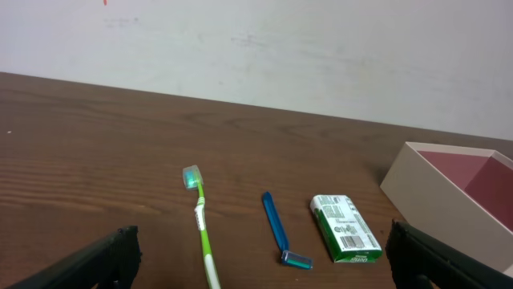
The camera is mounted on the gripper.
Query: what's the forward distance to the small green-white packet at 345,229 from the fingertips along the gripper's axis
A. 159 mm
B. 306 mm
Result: A.
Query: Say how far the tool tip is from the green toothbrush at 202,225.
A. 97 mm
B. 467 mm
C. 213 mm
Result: C.
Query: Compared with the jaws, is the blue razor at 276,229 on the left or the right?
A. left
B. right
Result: B.
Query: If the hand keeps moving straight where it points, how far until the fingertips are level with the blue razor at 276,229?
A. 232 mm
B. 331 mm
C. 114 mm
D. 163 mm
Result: D.
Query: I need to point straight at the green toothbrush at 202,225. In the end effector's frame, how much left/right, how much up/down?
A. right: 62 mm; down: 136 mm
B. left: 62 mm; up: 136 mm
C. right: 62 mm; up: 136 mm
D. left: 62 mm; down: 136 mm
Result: D.
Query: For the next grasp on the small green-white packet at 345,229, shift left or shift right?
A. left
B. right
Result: B.
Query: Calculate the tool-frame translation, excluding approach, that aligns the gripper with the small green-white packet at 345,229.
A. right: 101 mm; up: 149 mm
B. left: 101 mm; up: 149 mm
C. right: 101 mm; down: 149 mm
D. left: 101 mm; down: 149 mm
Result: C.
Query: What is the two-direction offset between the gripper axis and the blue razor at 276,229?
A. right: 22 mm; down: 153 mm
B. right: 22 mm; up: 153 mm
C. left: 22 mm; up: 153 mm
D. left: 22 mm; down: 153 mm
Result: A.
